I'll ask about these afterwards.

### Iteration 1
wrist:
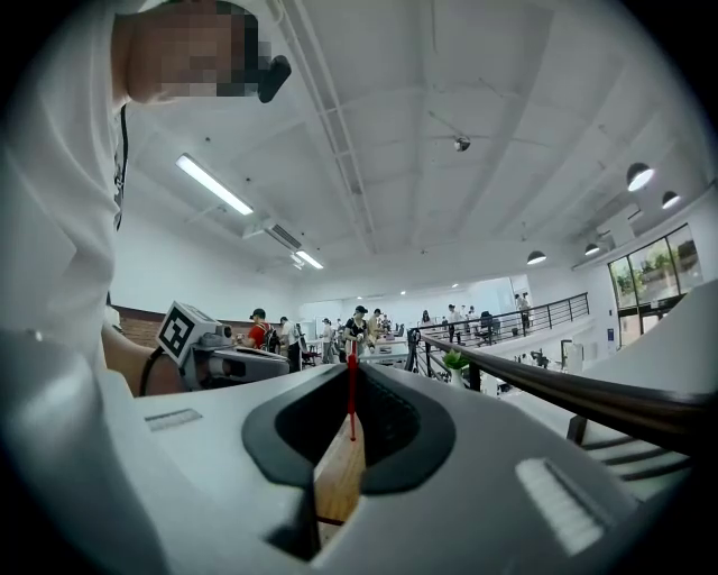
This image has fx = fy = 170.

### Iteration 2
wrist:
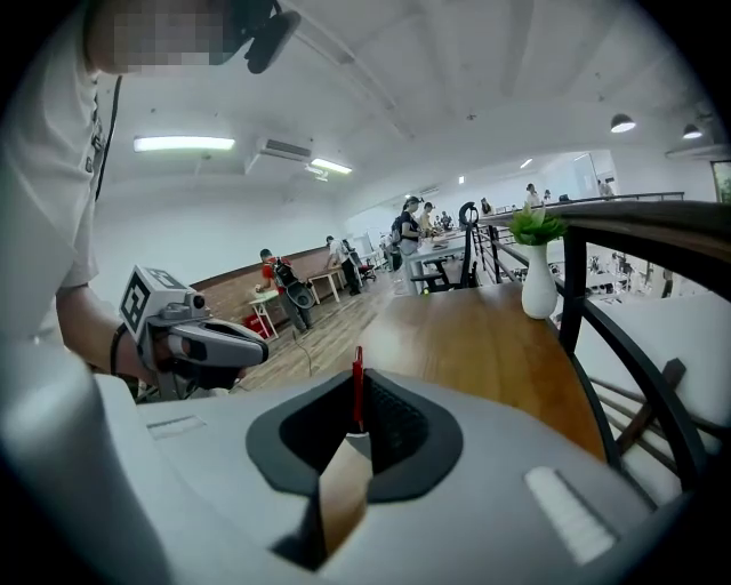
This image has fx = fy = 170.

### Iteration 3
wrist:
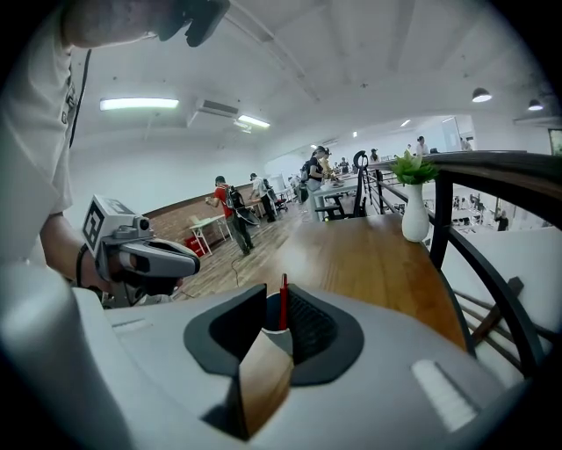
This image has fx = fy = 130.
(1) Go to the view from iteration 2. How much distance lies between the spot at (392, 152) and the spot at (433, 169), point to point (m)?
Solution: ~1.07 m
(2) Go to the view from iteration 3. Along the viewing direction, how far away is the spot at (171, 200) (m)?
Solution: ~2.50 m
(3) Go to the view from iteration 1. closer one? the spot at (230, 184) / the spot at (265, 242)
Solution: the spot at (230, 184)
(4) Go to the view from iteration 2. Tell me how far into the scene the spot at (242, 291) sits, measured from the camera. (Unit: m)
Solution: ~2.78 m
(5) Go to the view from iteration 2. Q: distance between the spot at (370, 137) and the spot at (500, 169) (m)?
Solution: ~3.89 m
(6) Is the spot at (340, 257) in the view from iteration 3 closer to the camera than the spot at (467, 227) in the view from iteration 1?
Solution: yes
